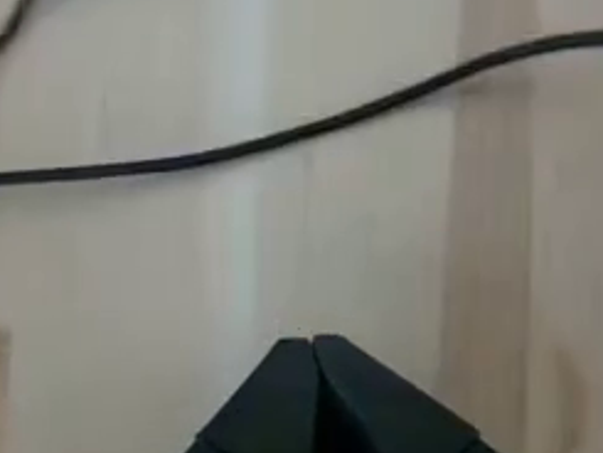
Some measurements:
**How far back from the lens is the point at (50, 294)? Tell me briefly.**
About 13.8 cm from the camera.

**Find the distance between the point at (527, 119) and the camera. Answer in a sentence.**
That's 13.2 cm.

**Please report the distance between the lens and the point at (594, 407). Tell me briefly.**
About 12.5 cm from the camera.

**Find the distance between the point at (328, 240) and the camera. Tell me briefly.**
About 13.3 cm from the camera.

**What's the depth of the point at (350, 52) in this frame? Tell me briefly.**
Around 13.7 cm.

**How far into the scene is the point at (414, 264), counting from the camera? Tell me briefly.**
Somewhere near 13.1 cm.

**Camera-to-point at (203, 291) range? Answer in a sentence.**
It's 13.5 cm away.

